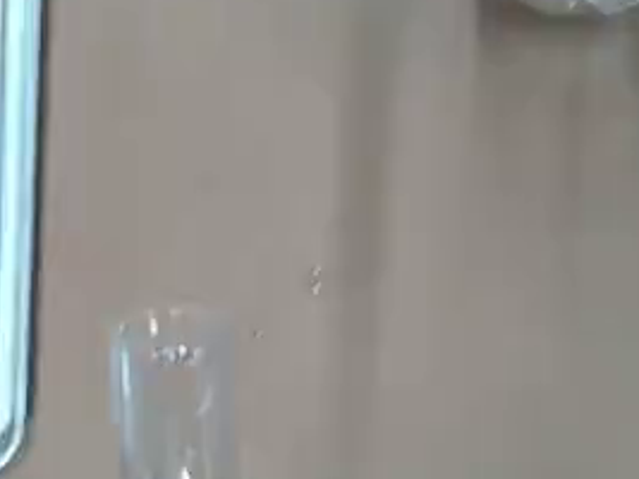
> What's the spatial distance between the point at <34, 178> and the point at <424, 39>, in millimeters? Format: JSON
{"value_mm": 165}
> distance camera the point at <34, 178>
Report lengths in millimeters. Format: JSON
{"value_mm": 372}
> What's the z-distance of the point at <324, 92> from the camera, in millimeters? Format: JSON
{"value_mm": 366}
